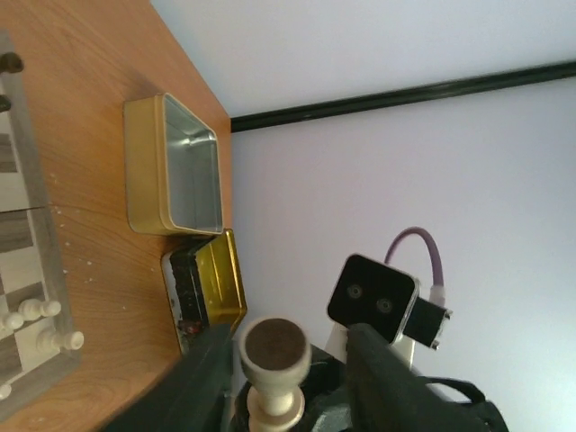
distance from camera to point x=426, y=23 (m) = 0.665
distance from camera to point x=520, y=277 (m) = 0.733
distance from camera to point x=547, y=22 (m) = 0.678
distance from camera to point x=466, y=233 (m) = 0.774
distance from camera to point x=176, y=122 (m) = 0.552
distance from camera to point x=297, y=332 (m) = 0.092
